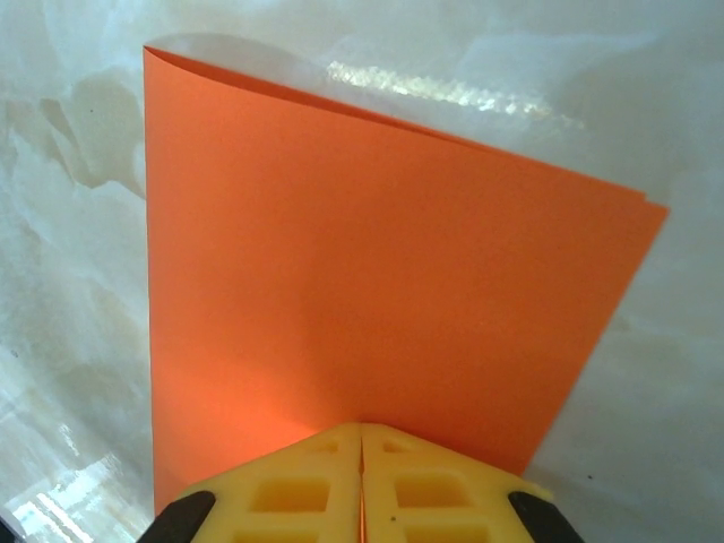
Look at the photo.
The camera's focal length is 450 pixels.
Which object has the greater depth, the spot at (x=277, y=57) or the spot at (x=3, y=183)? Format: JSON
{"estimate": "spot at (x=3, y=183)"}
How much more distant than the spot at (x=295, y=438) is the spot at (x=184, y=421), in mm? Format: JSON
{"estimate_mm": 22}
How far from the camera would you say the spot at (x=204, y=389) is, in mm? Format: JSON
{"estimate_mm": 113}
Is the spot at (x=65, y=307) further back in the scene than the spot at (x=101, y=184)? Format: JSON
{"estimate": true}
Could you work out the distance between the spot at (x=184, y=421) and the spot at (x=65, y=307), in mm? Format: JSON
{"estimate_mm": 58}
